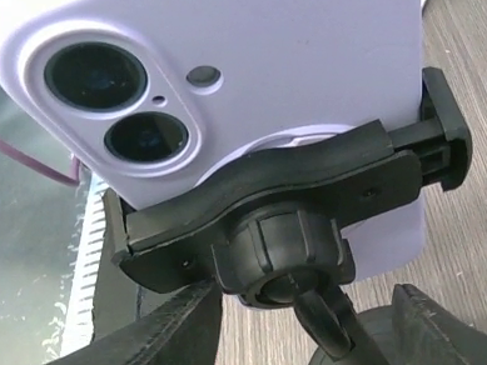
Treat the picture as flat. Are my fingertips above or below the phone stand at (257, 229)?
below
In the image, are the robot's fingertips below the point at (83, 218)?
yes
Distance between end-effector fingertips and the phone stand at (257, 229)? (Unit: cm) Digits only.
4.7
